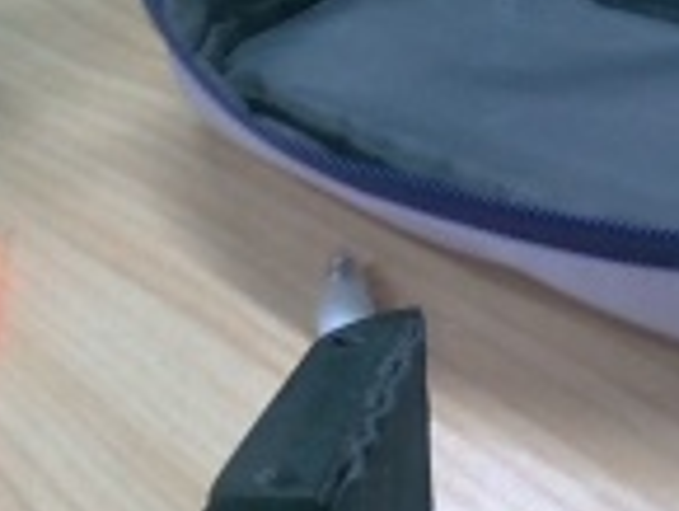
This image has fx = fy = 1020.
estimated depth of the case at pixel (634, 72)	244 mm.
3D distance between the case at pixel (634, 72) and the point at (259, 330)	108 mm.
camera range to the point at (601, 175)	218 mm.
depth of the point at (451, 316)	211 mm.
the point at (601, 175)–the point at (227, 21) distance	119 mm.
distance from camera to the point at (142, 419)	216 mm.
measured depth of the point at (91, 114)	312 mm.
the point at (259, 330) depth from viewpoint	225 mm.
